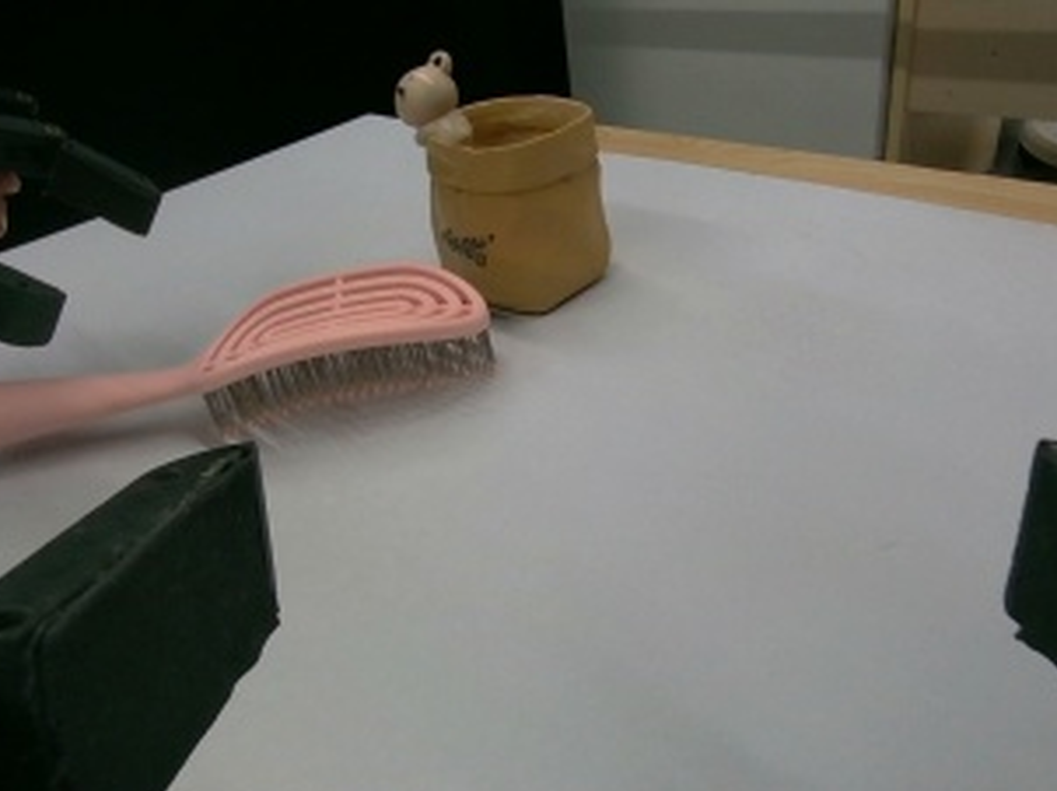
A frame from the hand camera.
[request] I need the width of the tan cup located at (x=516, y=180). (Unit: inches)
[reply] 3.0 in
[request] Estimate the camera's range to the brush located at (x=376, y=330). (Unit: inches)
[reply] 11.1 in
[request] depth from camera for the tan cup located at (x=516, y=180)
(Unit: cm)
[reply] 30.7 cm
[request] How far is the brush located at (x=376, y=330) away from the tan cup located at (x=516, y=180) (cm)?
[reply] 8.5 cm
